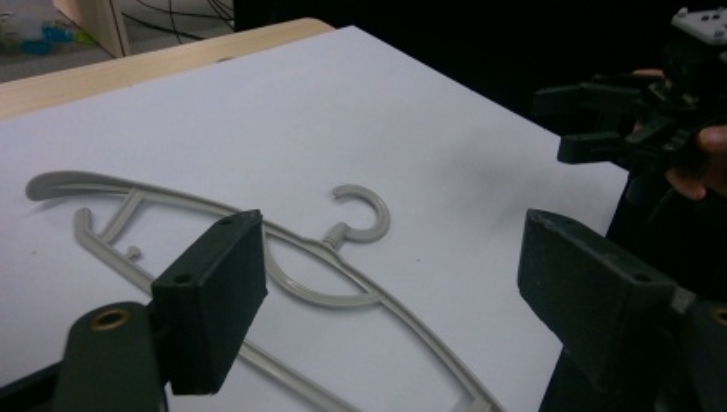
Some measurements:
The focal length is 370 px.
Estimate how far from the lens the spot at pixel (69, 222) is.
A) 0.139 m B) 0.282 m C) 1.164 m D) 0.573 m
B
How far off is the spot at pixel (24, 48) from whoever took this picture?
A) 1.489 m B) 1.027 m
A
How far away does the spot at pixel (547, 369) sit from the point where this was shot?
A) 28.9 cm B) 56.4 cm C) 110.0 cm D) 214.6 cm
A
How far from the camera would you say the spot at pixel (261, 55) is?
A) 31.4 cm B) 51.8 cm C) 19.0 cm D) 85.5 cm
B
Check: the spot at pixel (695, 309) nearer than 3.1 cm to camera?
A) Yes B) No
B
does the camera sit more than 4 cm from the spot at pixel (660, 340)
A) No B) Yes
B
